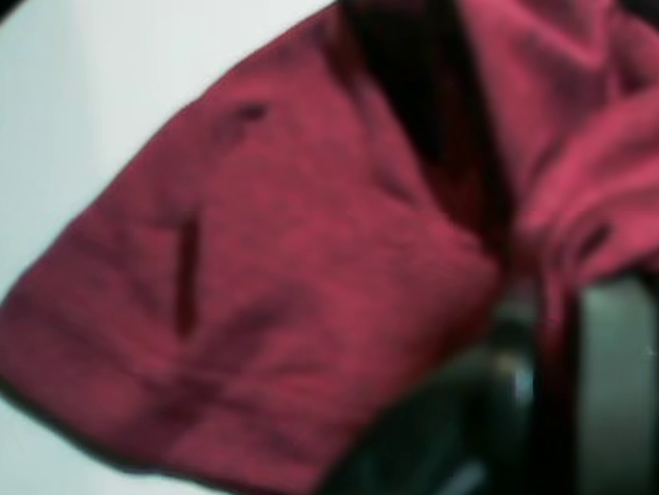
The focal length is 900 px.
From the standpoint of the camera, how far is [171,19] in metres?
0.256

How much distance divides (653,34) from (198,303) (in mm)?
118

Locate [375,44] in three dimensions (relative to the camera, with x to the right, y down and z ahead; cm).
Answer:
(1.3, -4.8, 23.1)

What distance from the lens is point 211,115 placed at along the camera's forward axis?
0.236 meters

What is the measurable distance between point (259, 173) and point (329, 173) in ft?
0.053

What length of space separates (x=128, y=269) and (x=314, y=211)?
4.3 cm

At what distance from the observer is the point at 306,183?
22.3 cm

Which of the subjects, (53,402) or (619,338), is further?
(53,402)

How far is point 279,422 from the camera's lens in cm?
19.9

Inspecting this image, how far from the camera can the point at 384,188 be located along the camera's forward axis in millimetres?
219

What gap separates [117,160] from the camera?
24.0 cm

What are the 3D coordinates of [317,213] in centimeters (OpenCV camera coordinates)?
(-0.1, -0.7, 21.9)

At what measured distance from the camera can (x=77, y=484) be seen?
8.04 inches

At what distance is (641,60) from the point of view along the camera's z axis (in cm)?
19.8

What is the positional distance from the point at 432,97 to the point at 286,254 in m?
0.050

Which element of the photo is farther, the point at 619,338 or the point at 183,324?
the point at 183,324

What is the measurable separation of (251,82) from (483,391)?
6.13 inches

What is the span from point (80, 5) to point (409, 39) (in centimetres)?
8.8

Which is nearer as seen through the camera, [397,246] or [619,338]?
[619,338]

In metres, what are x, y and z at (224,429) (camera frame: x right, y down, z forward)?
(-0.021, 0.039, 0.201)

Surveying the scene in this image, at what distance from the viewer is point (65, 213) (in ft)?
0.775
